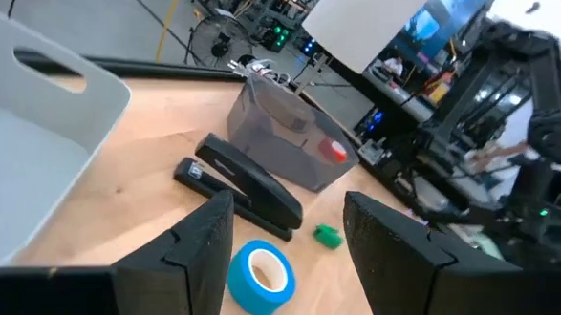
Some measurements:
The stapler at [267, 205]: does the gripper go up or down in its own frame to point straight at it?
down

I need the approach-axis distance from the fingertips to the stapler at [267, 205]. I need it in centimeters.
21 cm

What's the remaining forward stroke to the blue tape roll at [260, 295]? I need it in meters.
0.10 m

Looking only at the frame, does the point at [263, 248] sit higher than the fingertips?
no

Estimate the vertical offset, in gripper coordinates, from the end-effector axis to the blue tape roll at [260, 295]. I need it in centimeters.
down 15 cm

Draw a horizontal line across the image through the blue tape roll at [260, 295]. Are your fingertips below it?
no

